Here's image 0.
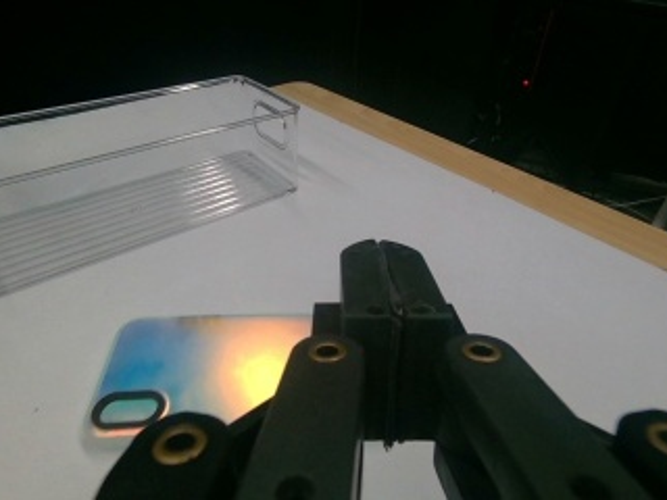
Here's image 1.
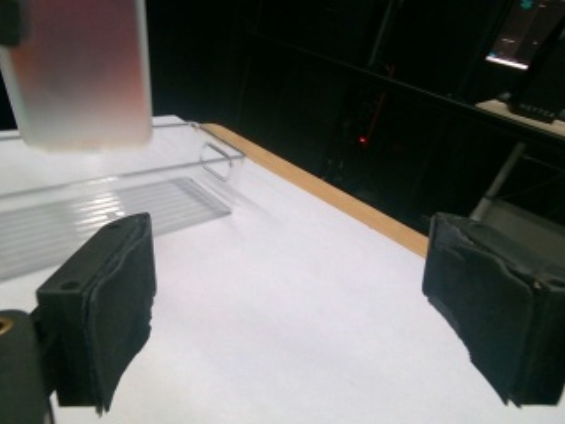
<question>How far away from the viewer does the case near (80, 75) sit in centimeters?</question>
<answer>18.4</answer>
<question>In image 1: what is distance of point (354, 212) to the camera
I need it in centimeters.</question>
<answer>55.7</answer>
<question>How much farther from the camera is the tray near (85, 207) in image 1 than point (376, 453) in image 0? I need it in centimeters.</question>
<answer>16.2</answer>
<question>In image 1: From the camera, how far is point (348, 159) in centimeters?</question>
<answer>206.5</answer>
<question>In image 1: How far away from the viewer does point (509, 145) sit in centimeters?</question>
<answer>150.5</answer>
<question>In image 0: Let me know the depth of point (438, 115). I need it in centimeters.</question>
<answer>154.3</answer>
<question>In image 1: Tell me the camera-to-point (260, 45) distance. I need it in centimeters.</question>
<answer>125.6</answer>
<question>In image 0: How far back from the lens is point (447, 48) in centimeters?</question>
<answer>141.3</answer>
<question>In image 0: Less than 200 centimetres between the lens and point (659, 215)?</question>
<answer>Yes.</answer>
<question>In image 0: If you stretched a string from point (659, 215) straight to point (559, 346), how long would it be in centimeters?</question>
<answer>146.8</answer>
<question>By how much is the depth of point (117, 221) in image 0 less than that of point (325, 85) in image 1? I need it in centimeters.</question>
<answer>119.3</answer>
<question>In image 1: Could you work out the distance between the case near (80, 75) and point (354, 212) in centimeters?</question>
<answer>43.0</answer>
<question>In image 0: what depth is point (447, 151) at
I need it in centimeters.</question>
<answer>51.4</answer>
